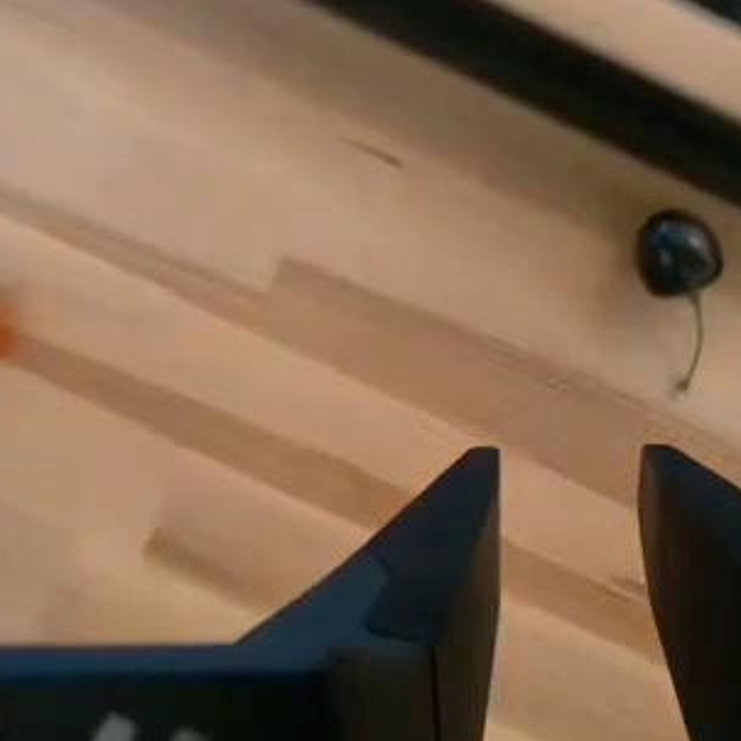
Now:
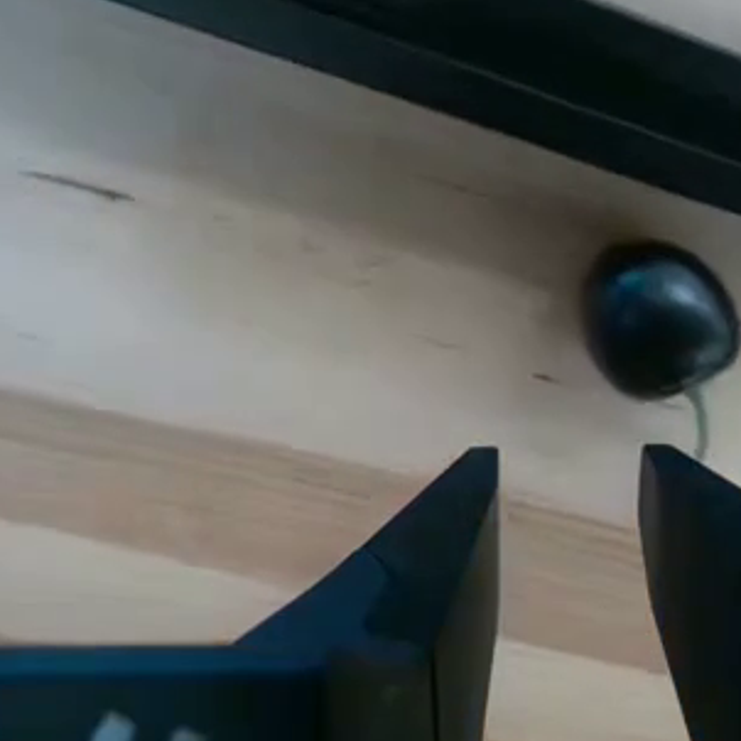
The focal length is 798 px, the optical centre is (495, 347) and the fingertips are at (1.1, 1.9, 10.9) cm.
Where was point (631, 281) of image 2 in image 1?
[664, 233]
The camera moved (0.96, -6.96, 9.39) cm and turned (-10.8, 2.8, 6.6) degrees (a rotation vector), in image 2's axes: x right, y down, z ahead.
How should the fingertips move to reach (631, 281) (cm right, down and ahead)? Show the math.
In image 1: (664, 233)
Lens distortion: small
With the camera's turn undone = (664, 233) rotated by (10.8, -2.8, -6.6) degrees = (607, 58)
Parallax in y = 58 - 281 = -223 px
Pixels from centre = 58 - 347 = -289 px
Depth = (focal length * move down - pixels from centre * move ahead) / parallax = (798 * (-6.96) - (-289) * 9.39) / (-223) = (-5554.08 - (-2713.71)) / (-223) = -2840.37 / (-223) = 12.7 cm
Right of the camera = (x - centre x) * depth / focal length = (631 - 495) * 12.7 / 798 = 2.2 cm
Down from the camera = (y - centre y) * depth / focal length = (281 - 347) * 12.7 / 798 = -1.1 cm
Offset = (right, down, depth) - fingertips = (2.2, -1.1, 12.7) - (1.1, 1.9, 10.9) = (1.1, -3.0, 1.8) cm
Between the fingers? no
